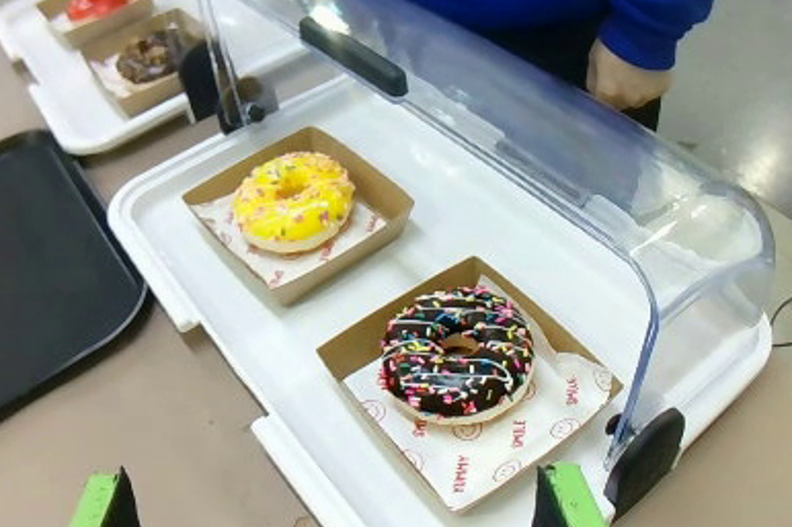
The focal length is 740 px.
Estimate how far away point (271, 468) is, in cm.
44.3
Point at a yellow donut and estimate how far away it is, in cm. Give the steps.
Position in the image: (292, 204)
Opposite edges: (240, 229), (347, 176)
Apparent size = √((347 − 240)² + (229 − 176)²) = 119 px
Actual size ≈ 9.0 cm
Depth = focal length × actual size / apparent size = 740 × 9.0 / 119 = 56.0 cm
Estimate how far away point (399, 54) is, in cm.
40.6
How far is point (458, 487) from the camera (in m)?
0.40
